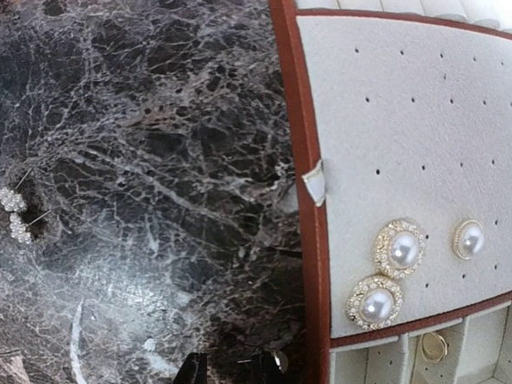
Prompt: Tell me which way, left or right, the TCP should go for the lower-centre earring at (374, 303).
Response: Right.

